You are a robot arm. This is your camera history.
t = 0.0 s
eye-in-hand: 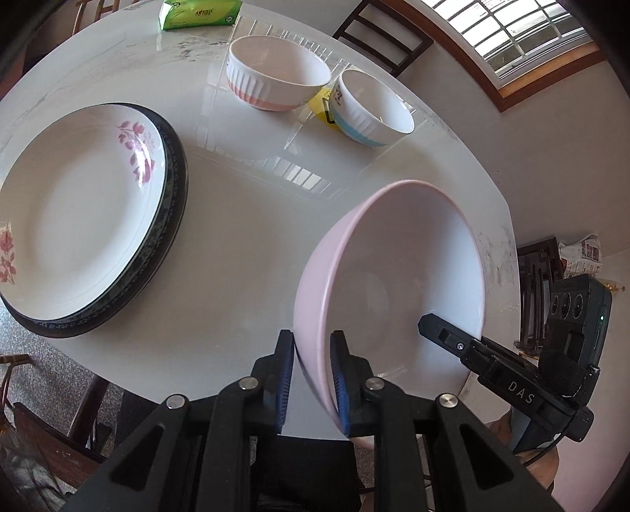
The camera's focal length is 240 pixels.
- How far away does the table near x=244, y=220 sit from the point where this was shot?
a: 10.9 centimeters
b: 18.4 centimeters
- b: 18.4 centimeters
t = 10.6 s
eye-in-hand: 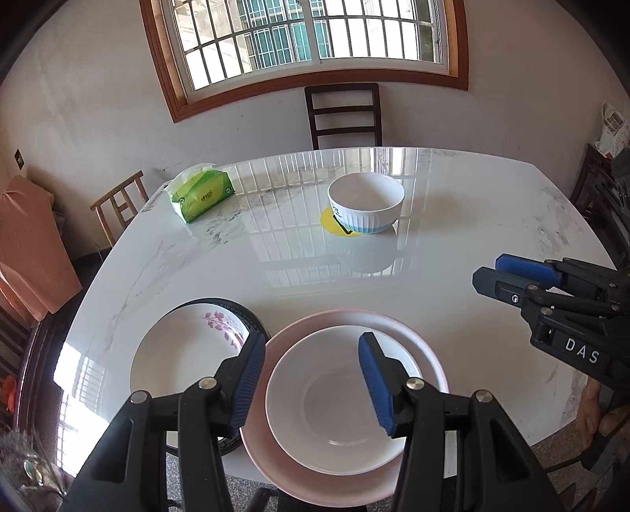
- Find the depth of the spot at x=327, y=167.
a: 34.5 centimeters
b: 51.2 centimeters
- b: 51.2 centimeters
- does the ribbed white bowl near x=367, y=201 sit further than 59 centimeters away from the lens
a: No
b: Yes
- a: No
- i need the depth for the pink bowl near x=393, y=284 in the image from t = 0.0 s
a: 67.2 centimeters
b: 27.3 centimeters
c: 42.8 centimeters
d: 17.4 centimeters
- d: 17.4 centimeters
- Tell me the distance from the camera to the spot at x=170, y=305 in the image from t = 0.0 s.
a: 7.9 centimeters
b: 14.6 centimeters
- b: 14.6 centimeters
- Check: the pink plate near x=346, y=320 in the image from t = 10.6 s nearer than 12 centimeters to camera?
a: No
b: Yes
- a: No
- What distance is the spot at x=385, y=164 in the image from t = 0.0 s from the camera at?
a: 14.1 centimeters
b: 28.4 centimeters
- b: 28.4 centimeters
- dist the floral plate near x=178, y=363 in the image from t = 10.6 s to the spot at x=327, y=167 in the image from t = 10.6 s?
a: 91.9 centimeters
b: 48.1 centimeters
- b: 48.1 centimeters
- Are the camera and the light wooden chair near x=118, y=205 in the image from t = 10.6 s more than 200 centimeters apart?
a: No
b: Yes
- a: No
